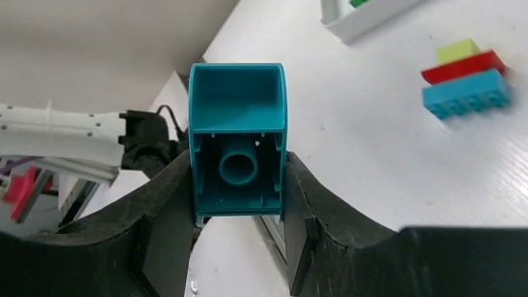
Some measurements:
Would a hand coming straight in from the left edge of the frame pass the teal lego at <237, 100>'s horizontal position before reaching the blue brick at <477, 92>'s?
Yes
To keep the yellow brick at <462, 49> from colliding with the teal lego at <237, 100>, which sideways direction in the image should it not be moved, left or right?
Left
In a re-render with exponential distance fog, which would show stronger contrast, the teal lego at <237, 100> or the yellow brick at <462, 49>?
The teal lego
Where, right or left, would the yellow brick at <462, 49> be in a left-right mirrored copy of the picture?
Left
